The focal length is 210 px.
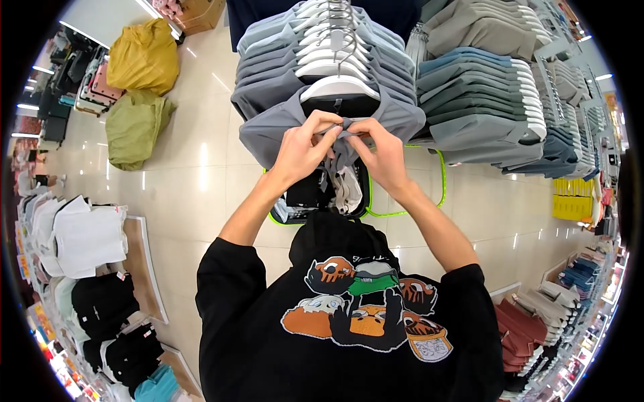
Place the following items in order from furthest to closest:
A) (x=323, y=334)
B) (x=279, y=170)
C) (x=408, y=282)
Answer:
(x=408, y=282)
(x=279, y=170)
(x=323, y=334)

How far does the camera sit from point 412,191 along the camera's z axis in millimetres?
335

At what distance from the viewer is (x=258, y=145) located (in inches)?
18.89

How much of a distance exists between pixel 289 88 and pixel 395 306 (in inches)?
16.17

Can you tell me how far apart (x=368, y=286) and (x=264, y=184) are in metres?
0.25

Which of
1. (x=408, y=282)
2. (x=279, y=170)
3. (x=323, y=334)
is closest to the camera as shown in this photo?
(x=323, y=334)

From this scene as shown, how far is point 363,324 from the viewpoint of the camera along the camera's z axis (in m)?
0.23

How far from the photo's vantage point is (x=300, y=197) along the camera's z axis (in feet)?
3.66

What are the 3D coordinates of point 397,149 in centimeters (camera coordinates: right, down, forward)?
(12.5, -8.2, 30.8)

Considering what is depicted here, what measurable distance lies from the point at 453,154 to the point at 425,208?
84.2 cm

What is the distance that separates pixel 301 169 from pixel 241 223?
0.14 metres

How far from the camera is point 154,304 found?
4.873 ft

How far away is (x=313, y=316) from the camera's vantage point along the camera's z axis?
27.4cm

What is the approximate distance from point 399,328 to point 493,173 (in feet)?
6.76

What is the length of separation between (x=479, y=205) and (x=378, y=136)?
6.477ft

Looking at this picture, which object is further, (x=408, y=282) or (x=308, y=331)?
(x=408, y=282)

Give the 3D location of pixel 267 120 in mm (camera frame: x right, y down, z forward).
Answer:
(-100, -156, 371)

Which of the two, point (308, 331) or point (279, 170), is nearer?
point (308, 331)

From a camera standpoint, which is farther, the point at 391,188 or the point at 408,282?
the point at 408,282

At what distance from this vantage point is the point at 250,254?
0.41 meters

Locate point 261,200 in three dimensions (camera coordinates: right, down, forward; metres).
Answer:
(-0.098, -0.001, 0.342)

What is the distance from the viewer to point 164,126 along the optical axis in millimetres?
1296

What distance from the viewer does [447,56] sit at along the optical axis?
434 millimetres
